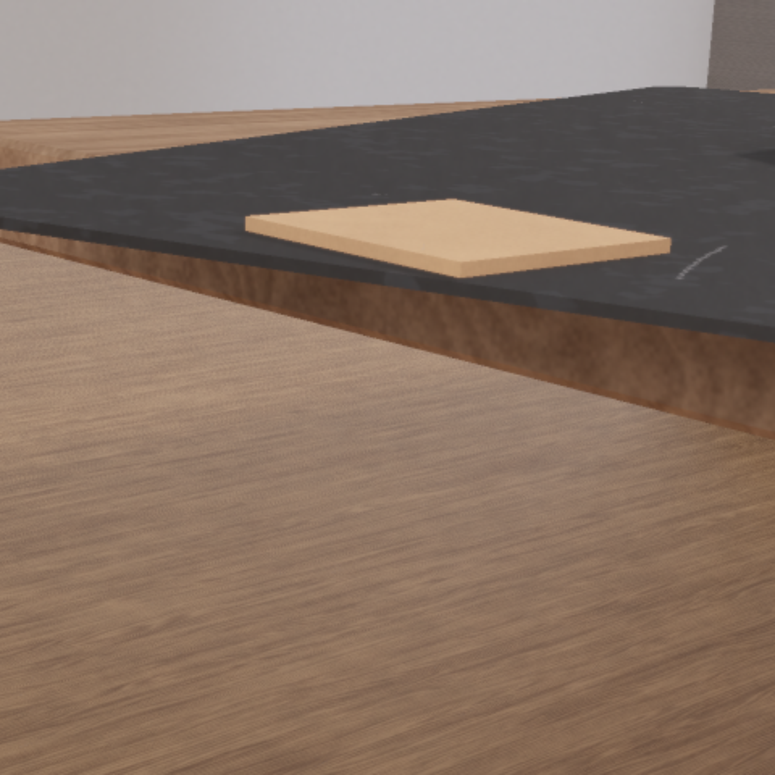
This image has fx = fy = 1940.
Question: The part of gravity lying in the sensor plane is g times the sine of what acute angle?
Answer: 77°

